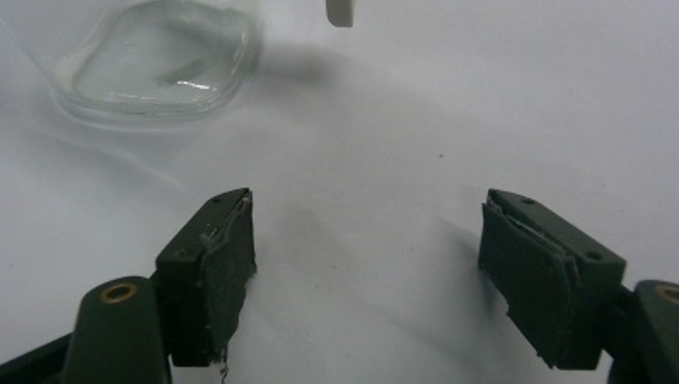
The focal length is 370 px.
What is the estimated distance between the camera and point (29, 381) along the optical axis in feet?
0.184

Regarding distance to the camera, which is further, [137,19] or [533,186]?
[137,19]

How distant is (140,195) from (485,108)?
123 millimetres

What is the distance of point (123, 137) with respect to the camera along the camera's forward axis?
0.128 meters

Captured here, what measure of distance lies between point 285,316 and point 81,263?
0.062m

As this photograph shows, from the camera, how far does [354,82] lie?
0.143 m

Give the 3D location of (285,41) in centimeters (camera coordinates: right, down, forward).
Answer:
(-2.3, -6.3, 15.5)

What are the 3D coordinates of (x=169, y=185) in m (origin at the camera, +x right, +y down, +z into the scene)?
(-0.055, -0.002, 0.119)

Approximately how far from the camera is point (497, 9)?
168 mm

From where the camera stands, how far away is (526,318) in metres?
0.075

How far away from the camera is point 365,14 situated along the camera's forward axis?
0.165 m

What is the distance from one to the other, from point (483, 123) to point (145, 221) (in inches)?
4.66

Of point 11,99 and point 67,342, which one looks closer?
point 67,342

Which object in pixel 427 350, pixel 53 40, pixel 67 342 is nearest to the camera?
pixel 67 342

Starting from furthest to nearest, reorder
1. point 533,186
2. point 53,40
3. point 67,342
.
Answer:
point 53,40, point 533,186, point 67,342

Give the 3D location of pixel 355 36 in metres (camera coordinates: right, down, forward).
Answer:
(0.007, -0.066, 0.157)

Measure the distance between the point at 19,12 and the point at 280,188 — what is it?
0.154m

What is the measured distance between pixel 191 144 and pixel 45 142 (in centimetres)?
5.2

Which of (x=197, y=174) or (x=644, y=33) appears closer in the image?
(x=197, y=174)

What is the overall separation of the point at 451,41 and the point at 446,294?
107 mm

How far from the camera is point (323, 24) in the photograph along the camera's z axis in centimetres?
16.1

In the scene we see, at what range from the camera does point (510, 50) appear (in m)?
0.154

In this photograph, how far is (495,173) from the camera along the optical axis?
123mm
